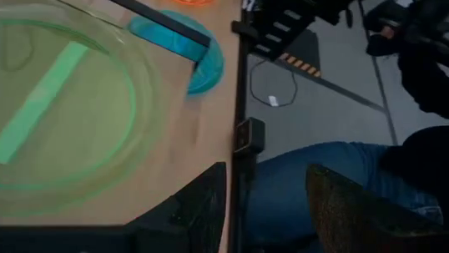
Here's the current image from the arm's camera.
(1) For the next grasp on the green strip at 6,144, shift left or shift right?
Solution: left
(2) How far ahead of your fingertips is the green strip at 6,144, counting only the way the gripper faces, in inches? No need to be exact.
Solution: 2
